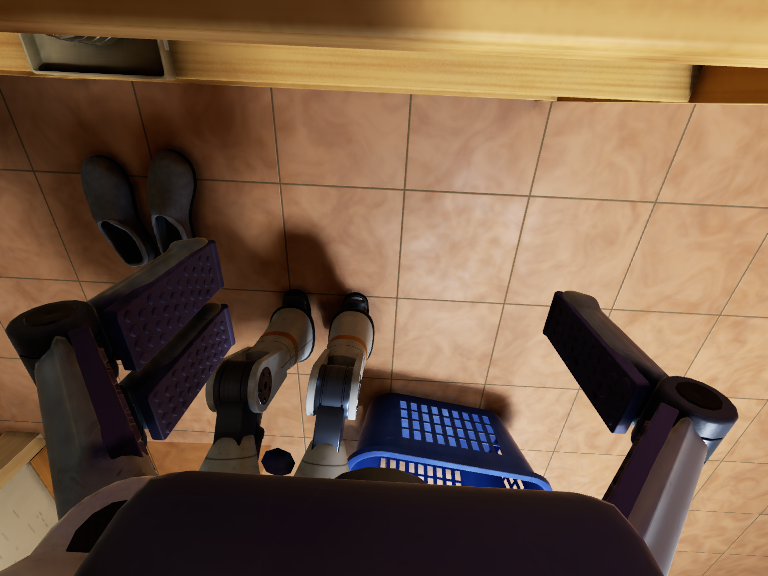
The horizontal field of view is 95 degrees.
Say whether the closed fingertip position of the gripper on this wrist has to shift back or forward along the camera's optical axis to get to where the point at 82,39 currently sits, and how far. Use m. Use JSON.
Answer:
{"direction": "forward", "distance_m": 0.177}

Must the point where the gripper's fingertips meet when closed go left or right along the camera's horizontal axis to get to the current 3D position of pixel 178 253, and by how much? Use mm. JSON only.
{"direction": "left", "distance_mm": 64}

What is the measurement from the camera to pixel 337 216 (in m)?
0.88

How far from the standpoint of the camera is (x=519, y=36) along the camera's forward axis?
0.06m

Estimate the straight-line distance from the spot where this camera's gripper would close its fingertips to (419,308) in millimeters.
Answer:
876

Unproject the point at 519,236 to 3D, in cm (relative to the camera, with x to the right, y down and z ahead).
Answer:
(34.3, -13.0, 89.2)

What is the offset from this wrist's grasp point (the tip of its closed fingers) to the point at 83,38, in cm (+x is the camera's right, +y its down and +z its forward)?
(-26.5, -22.5, 17.7)

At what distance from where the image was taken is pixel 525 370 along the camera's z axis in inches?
43.12

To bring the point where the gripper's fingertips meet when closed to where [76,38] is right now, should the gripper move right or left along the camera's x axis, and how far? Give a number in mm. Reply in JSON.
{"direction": "left", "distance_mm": 269}

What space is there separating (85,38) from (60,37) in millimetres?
18

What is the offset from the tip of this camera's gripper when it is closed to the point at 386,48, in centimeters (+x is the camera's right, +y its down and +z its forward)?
(-0.1, -5.9, -5.5)

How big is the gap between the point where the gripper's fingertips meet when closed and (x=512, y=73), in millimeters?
329

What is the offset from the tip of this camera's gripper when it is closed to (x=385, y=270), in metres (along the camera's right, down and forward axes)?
(0.003, -0.053, 0.816)

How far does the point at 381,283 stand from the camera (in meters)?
0.97

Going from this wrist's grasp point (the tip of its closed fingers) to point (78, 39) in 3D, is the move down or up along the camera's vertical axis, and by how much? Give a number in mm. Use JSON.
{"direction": "up", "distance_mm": 224}

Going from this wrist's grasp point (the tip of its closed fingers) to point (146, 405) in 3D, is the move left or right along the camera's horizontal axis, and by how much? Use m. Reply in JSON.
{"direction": "left", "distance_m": 0.065}

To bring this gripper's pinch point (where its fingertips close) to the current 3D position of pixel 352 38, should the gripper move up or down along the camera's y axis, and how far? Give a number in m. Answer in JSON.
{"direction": "up", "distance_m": 0.053}

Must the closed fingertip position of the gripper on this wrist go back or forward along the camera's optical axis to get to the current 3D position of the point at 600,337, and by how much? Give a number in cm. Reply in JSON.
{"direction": "back", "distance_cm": 3.0}
